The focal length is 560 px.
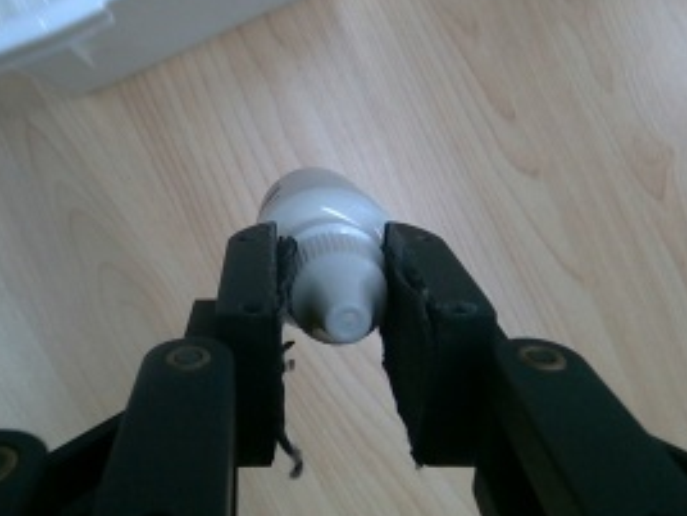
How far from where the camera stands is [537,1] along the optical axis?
0.970 feet

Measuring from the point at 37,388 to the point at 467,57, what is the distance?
0.901 feet

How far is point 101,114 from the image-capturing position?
0.255 meters

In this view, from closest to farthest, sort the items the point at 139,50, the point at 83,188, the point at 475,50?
the point at 139,50
the point at 83,188
the point at 475,50

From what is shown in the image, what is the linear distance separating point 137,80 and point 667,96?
11.10 inches

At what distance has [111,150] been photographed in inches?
10.14

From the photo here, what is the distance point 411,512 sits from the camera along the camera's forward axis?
31.6cm

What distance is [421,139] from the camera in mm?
291

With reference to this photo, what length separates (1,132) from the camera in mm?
245

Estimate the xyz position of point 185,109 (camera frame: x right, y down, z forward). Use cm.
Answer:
(-7.7, -7.2, 26.3)

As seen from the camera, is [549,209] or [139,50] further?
[549,209]

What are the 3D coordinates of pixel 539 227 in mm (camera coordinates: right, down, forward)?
(105, -17, 312)

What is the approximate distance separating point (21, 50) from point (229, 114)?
135 mm

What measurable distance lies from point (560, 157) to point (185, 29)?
20.5 centimetres

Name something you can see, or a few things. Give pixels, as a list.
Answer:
- small white bottle [326, 258]

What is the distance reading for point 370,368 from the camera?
0.301 metres

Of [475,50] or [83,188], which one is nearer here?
[83,188]

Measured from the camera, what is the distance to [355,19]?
0.905ft
